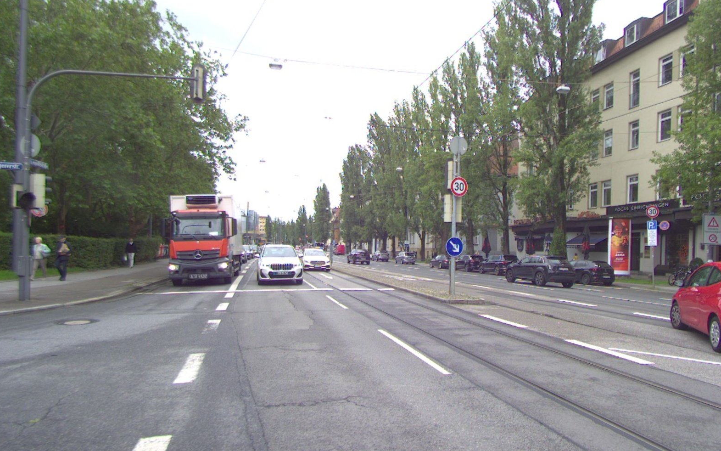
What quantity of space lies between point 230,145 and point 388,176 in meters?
43.0

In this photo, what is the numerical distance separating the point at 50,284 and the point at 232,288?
5.68 m

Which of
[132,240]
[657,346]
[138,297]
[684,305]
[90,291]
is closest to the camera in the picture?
[657,346]

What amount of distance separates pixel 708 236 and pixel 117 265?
3345cm

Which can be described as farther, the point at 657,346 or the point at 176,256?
the point at 176,256

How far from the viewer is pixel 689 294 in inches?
336

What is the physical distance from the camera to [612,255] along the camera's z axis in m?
30.5

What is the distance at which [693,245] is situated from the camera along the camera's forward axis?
29670mm

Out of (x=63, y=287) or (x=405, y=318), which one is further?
(x=63, y=287)

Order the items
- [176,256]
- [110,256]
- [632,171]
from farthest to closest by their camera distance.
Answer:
1. [632,171]
2. [110,256]
3. [176,256]

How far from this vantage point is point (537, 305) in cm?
1244

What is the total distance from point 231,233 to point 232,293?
7.15 metres

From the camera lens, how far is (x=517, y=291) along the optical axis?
15874mm

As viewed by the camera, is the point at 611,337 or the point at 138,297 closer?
the point at 611,337

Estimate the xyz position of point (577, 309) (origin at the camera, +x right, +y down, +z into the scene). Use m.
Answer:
(5.67, 2.12, 11.66)

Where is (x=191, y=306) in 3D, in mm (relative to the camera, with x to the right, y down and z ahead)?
(-4118, 1897, 10993)

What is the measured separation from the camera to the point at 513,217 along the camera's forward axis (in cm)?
5302

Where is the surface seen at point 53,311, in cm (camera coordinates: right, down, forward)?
(-682, 183, 1006)

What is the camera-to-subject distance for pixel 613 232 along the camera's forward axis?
3054 cm

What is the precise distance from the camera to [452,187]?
1425cm

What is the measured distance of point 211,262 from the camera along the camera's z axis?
59.3ft

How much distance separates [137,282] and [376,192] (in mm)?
61577

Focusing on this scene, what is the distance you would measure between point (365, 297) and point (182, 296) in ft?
17.0
